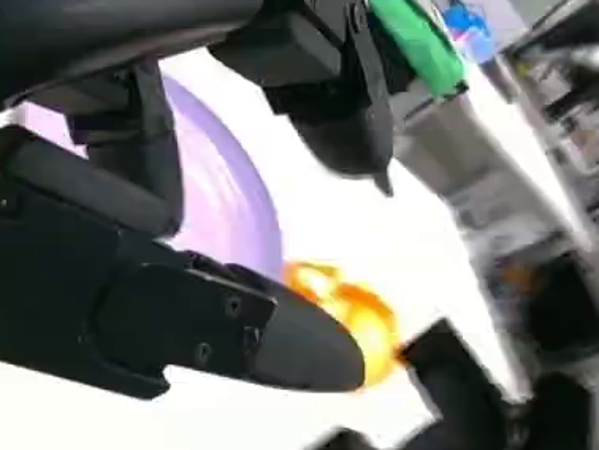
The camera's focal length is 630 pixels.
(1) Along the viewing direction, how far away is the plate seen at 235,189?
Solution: 45.3 cm
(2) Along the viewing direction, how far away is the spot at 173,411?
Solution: 32.3 cm
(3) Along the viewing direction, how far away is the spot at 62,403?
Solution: 27.4 cm
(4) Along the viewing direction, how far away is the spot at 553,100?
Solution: 292.0 cm
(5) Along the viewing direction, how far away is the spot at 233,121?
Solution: 54.1 cm
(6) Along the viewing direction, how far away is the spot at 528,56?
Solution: 271.7 cm
